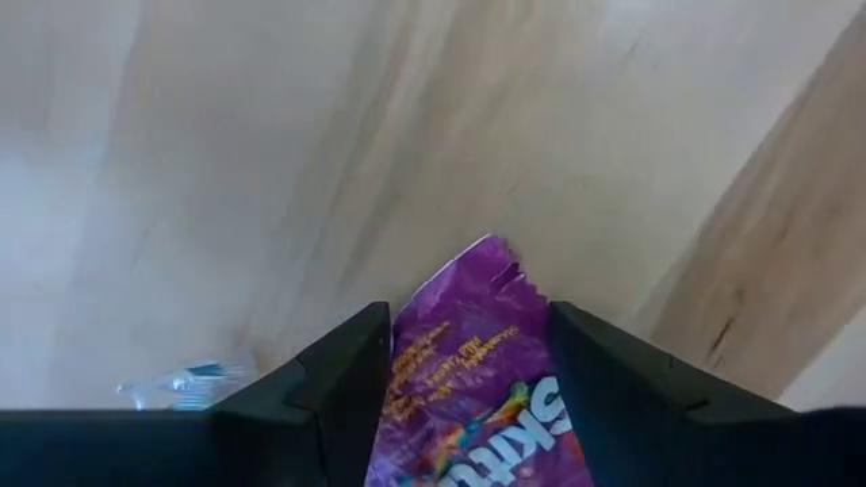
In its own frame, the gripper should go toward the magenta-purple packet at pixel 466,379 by 0.3cm to the left and 1.1cm down.
